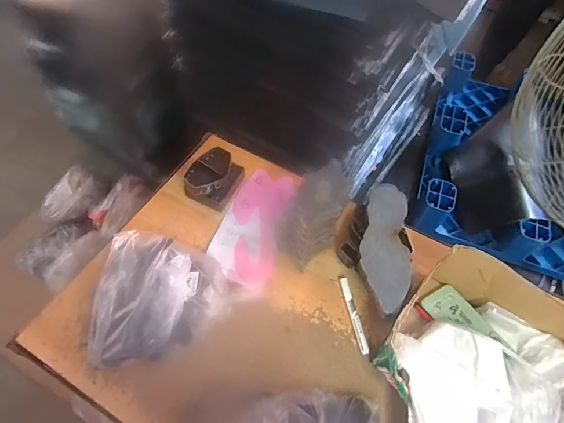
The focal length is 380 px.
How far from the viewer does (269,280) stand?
2.429ft

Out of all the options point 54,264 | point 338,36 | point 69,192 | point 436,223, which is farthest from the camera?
point 69,192

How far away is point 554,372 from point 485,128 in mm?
964

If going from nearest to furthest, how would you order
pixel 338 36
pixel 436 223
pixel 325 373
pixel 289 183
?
pixel 325 373, pixel 289 183, pixel 338 36, pixel 436 223

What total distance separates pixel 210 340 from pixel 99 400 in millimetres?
210

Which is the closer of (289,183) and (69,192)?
(289,183)

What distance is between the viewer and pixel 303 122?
130.2 centimetres

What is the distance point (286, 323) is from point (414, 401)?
9.70 inches

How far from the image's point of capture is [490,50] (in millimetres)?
2274

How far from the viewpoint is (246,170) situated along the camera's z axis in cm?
90.4

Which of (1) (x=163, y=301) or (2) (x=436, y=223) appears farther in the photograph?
(2) (x=436, y=223)

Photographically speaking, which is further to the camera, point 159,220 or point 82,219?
point 82,219

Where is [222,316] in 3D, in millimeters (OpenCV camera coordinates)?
(-108, 192, 683)

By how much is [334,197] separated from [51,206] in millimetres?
1401

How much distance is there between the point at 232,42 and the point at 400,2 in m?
0.600

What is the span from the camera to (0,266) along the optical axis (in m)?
1.542

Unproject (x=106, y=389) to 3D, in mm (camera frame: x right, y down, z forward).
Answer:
(-305, 309, 643)

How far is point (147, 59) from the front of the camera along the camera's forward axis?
1224 millimetres

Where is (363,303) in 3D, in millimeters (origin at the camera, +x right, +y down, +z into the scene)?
(160, 183, 749)

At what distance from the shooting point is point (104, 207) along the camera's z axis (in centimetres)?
151.3

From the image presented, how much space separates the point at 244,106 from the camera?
1289 mm

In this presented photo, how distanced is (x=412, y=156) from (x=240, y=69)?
0.715m

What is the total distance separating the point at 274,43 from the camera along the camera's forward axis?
1.139 m
